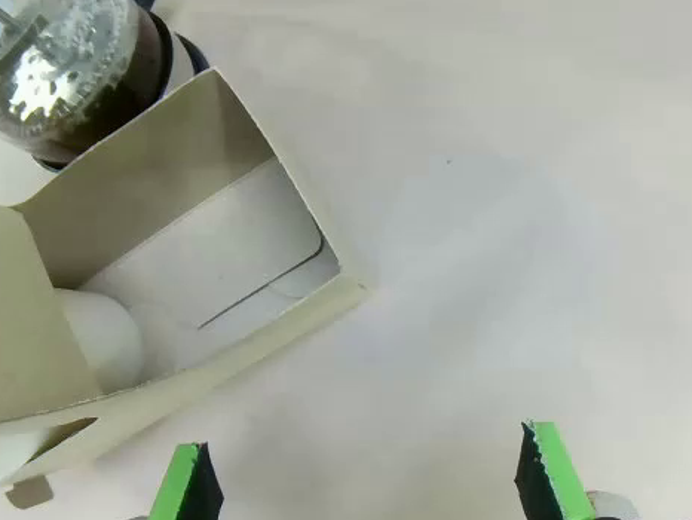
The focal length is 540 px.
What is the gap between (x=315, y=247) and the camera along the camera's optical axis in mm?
251

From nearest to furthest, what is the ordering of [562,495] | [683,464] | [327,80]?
[562,495] < [683,464] < [327,80]

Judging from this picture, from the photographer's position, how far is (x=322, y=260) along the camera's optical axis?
0.819ft

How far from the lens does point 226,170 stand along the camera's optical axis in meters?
0.25

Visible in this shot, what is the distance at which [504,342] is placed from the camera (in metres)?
0.23

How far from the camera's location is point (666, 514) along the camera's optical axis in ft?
0.67

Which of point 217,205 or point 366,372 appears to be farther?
point 217,205

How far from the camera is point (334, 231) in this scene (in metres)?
0.24

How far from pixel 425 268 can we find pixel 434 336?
1.23 inches

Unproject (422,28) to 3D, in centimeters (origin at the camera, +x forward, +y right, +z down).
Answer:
(26.2, 3.9, -12.1)

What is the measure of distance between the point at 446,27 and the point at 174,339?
211 mm

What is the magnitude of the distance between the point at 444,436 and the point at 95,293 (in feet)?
0.62

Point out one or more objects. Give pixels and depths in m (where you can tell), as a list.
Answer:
- jar (31, 43)
- cup (106, 333): 0.229 m

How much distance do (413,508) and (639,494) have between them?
0.11m

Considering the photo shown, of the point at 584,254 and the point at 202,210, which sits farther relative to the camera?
the point at 202,210

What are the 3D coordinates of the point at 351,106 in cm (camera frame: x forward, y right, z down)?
(26.1, 0.2, -7.7)

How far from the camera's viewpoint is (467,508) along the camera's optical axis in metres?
0.22

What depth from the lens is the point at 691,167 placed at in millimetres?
229
